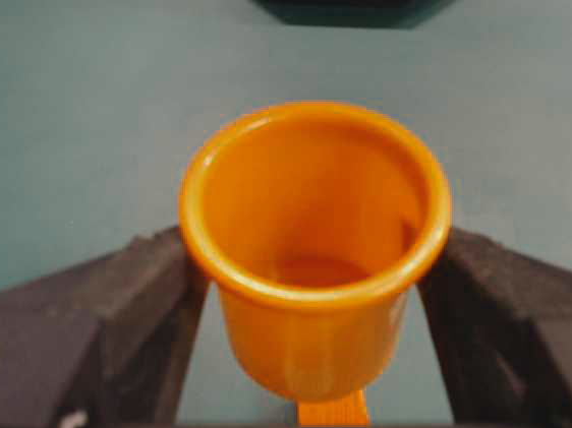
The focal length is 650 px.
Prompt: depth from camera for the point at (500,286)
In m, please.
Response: Roughly 0.111 m

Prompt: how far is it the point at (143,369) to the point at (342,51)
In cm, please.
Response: Roughly 29.9 cm

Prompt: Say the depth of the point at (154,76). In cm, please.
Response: Roughly 37.6 cm

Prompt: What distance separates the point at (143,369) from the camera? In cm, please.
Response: Roughly 12.5 cm

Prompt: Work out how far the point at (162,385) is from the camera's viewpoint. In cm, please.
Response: Roughly 13.2 cm

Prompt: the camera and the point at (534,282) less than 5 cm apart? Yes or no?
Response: No

